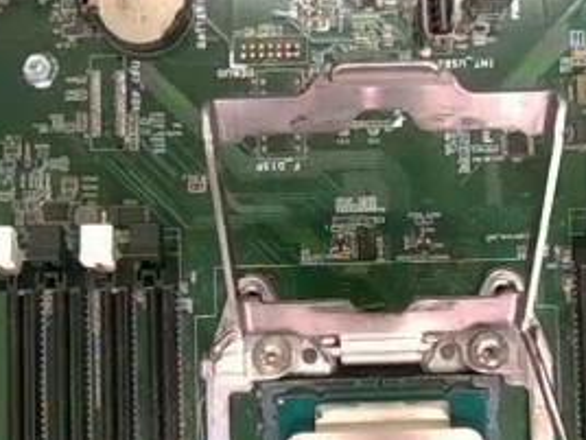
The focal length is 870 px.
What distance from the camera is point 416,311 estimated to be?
18.4cm

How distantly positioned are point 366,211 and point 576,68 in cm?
5.7

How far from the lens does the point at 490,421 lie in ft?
0.605

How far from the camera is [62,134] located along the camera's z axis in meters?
0.197

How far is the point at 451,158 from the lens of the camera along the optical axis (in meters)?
0.192

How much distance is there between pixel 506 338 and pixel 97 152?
0.099 metres

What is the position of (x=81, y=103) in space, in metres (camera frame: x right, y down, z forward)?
(-0.047, -0.026, 0.197)

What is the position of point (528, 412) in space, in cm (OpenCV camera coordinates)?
(5.1, 4.2, 18.6)

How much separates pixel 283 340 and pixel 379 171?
0.042m

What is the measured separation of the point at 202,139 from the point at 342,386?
0.203ft

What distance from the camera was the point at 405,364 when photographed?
0.618ft

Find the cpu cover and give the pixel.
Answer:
(381, 95)

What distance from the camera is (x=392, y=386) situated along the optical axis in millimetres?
185

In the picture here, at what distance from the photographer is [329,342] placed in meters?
0.186

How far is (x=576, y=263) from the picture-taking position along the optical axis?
18.8 cm
